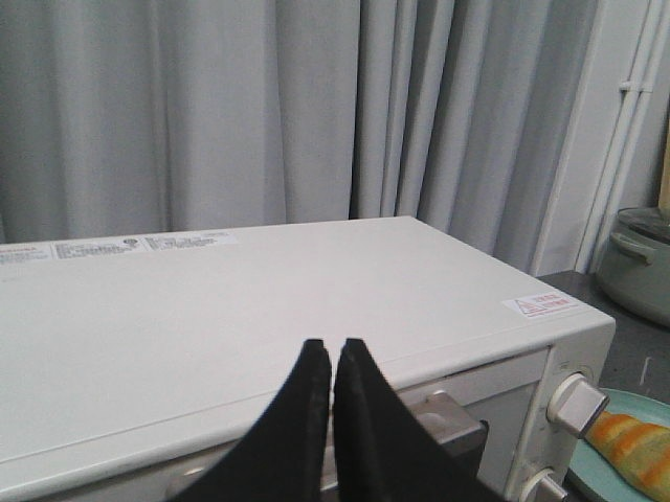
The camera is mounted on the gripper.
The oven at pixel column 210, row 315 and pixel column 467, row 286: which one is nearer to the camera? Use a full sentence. In the depth comparison of the oven at pixel column 210, row 315 and pixel column 467, row 286, the closer one is the oven at pixel column 210, row 315.
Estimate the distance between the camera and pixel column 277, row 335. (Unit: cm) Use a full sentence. In this image, the depth of pixel column 277, row 335 is roughly 26.0 centimeters.
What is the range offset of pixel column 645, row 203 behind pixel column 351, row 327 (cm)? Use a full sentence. Compared with pixel column 351, row 327, pixel column 645, row 203 is farther from the lens by 84.0 centimeters.
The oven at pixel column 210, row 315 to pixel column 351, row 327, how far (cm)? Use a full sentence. The real-world distance between the oven at pixel column 210, row 315 and pixel column 351, row 327 is approximately 7.4 centimeters.
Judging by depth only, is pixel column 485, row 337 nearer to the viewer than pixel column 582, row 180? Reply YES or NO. YES.
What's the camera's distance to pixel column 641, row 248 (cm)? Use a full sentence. Relative to the camera, pixel column 641, row 248 sits at a depth of 78.3 centimeters.
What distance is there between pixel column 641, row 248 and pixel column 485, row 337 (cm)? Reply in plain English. Straight-line distance, pixel column 641, row 248 to pixel column 485, row 337: 62.8 centimeters.
